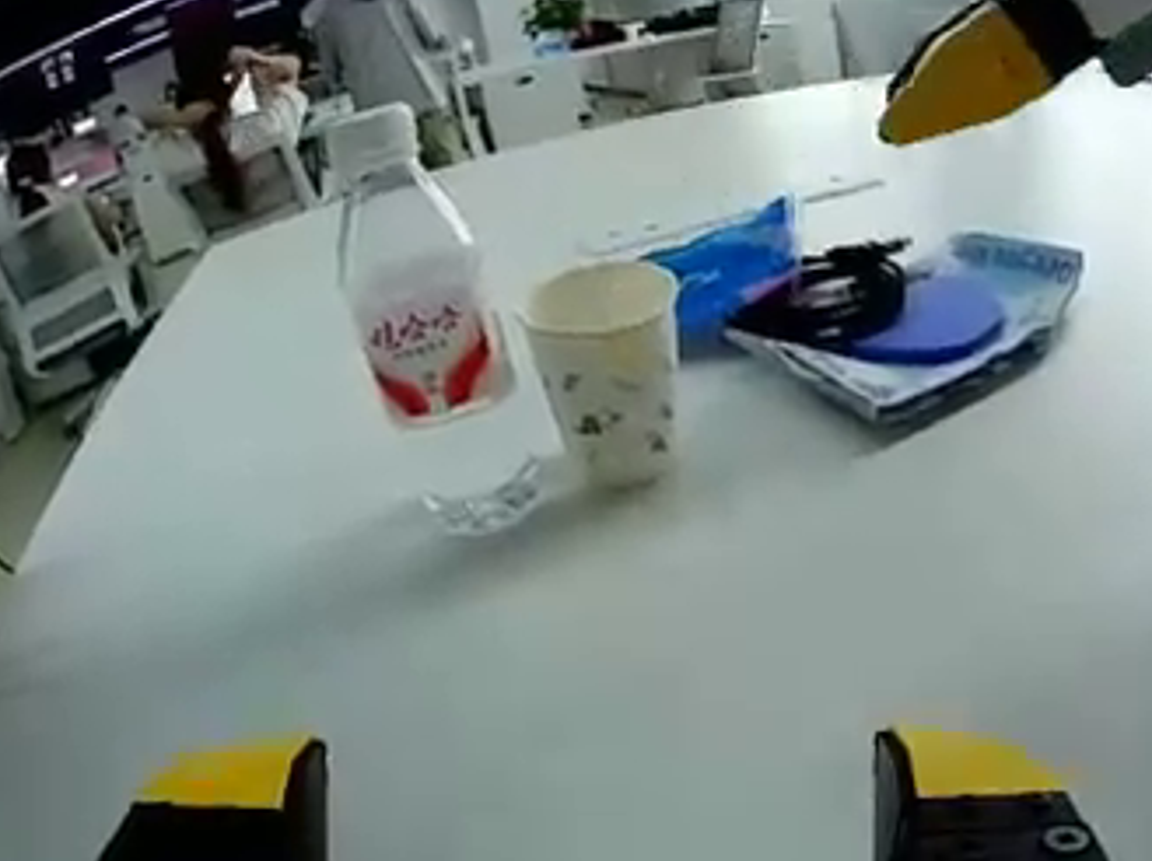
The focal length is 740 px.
How long is the paper cup from one end to the other? No need to be exact.
Answer:
10 cm
What does the paper cup measure across? No need to be exact.
Answer:
5 cm
How much distance lies between the blue disc @ (954, 316) and the paper cup @ (614, 337), point to point? No need to be exact.
Answer:
21 cm
